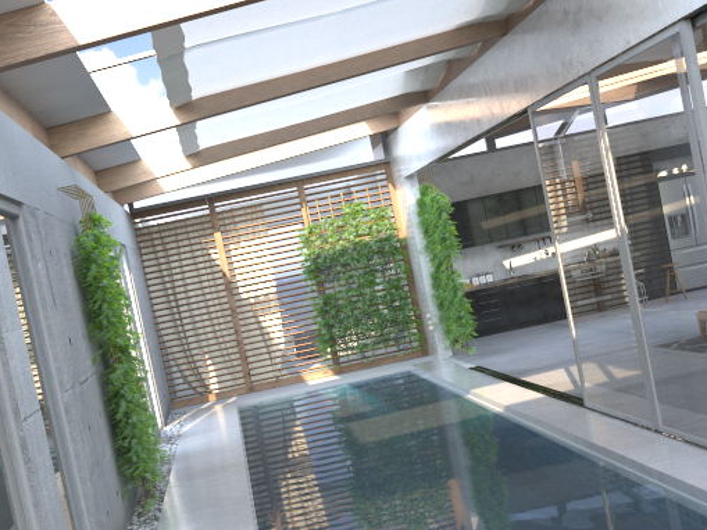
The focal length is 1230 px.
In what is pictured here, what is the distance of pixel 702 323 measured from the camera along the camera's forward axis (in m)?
8.02

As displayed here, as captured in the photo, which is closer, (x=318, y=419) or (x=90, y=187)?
(x=90, y=187)

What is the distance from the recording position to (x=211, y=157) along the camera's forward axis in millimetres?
15203

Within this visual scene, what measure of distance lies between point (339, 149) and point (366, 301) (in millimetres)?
2396

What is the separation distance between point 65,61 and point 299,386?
10713 mm

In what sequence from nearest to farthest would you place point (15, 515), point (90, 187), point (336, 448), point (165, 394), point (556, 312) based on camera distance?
point (15, 515), point (336, 448), point (90, 187), point (165, 394), point (556, 312)

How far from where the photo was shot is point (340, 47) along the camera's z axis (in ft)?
33.1

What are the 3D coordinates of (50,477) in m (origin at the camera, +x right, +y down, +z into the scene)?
(-1.62, 1.14, 6.51)

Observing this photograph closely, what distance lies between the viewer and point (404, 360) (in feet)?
63.5

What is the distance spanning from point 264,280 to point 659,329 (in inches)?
427

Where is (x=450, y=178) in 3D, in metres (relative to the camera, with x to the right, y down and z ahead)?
(1.65, -1.46, 21.10)

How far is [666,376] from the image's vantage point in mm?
8880

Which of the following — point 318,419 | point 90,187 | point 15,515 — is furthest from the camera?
point 318,419

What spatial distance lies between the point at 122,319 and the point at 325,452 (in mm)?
2528

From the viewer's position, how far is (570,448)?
9.60 meters

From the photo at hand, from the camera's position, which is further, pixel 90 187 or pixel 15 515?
pixel 90 187

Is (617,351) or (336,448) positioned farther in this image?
(336,448)

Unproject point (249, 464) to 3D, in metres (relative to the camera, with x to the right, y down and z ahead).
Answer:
(-1.03, 1.98, 12.11)

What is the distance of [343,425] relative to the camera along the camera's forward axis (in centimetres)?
1357

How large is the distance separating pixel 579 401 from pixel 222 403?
26.3ft

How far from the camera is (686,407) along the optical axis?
8.58 metres

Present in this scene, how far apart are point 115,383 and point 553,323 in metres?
12.0

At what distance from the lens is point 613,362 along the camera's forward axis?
33.0ft
